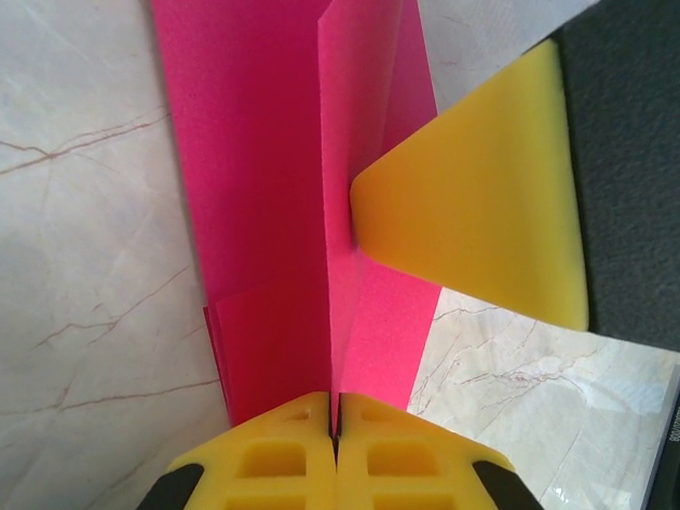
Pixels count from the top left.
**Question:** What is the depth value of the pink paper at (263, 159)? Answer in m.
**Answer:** 0.092 m

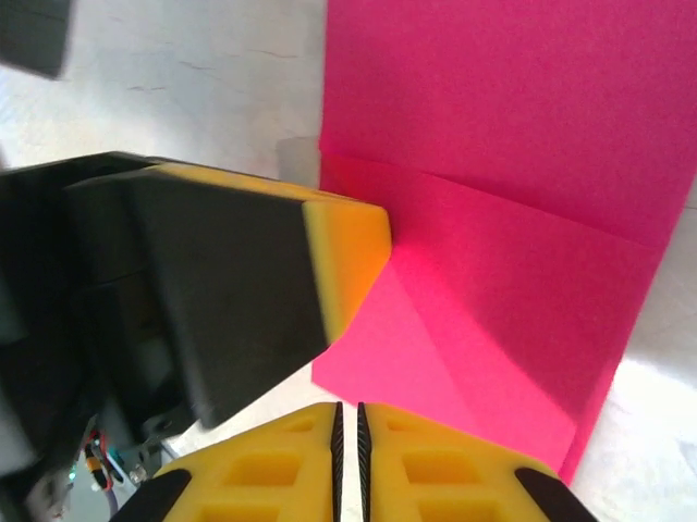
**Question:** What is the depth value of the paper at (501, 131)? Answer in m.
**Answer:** 0.103 m

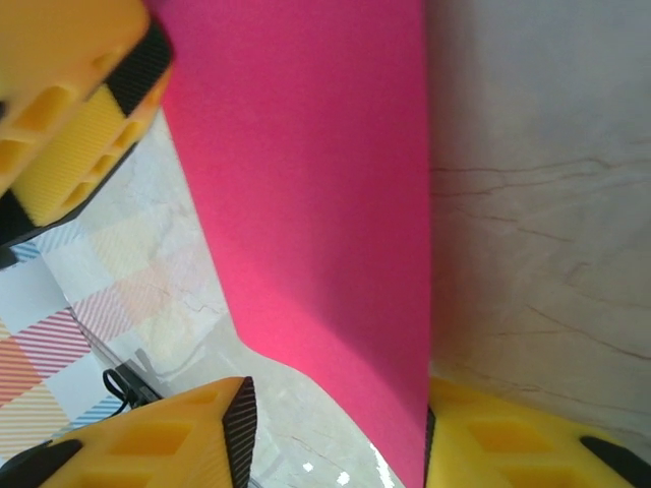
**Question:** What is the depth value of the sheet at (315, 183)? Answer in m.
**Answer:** 0.089 m

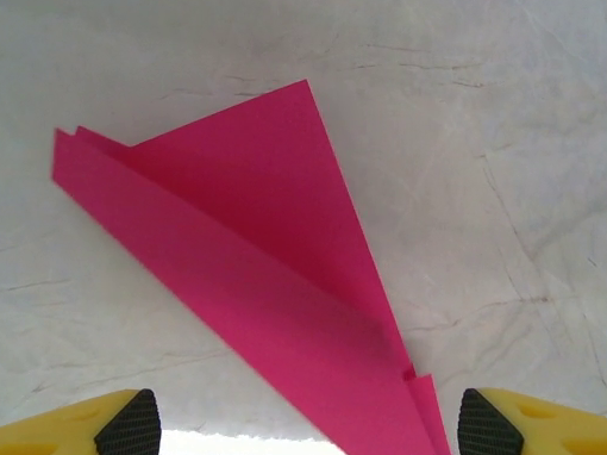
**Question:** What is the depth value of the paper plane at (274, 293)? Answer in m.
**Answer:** 0.148 m

